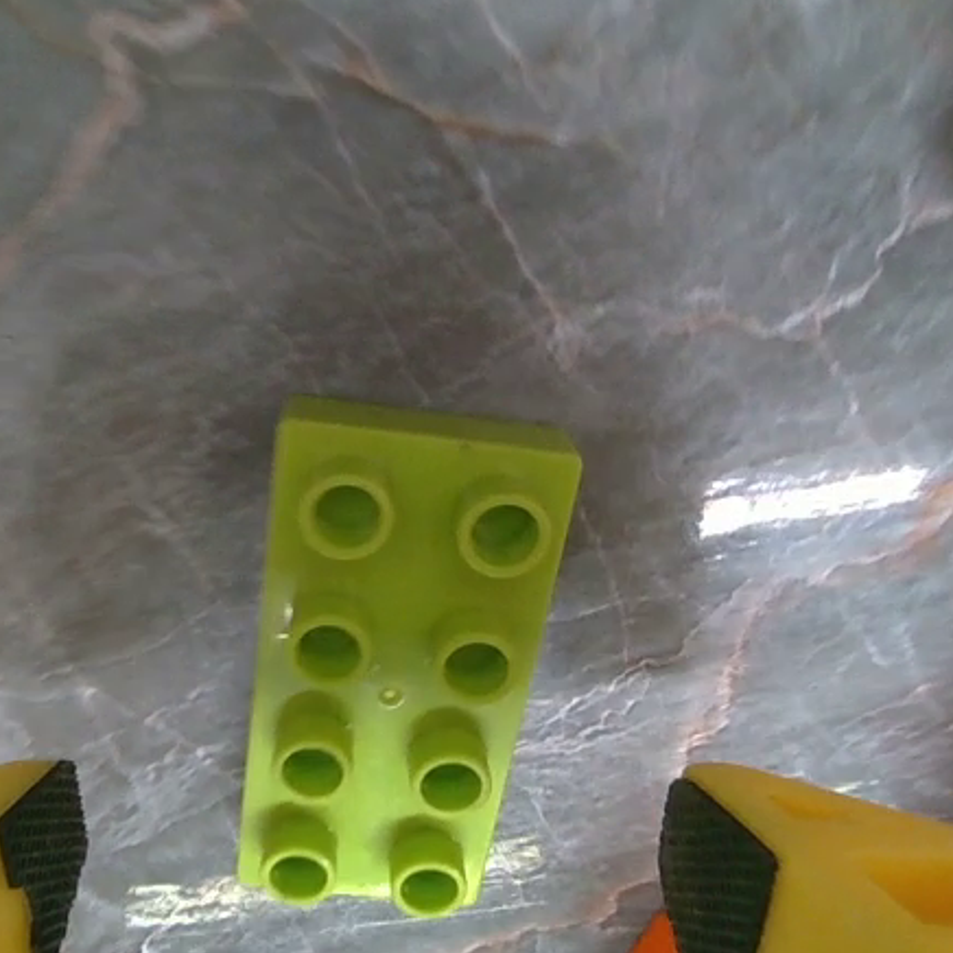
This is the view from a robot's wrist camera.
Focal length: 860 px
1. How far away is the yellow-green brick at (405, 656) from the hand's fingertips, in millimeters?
16 millimeters
